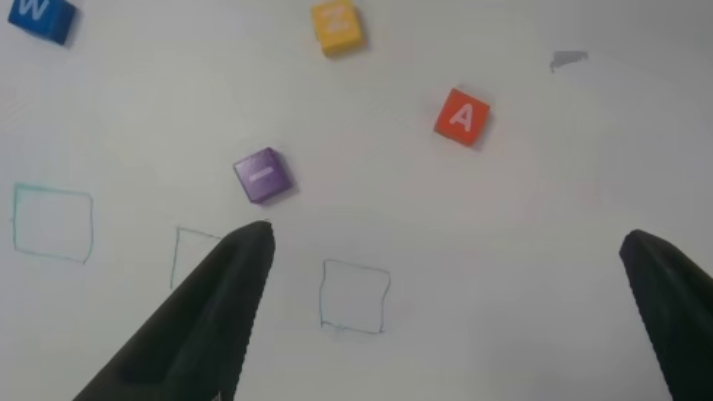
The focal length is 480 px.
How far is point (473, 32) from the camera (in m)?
0.344
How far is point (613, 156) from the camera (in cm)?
34.9
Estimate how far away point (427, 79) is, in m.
0.345
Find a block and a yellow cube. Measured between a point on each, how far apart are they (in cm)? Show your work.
Block: pixel (464, 113), depth ≈ 33.1 cm
Yellow cube: pixel (337, 28), depth ≈ 32.6 cm
Offset across the image ≈ 10.5 cm
Depth offset = 33.1 - 32.6 = 0.5 cm
Distance = √(offset across the image² + depth offset²) = √(10.5² + 0.5²) = 10.5 cm
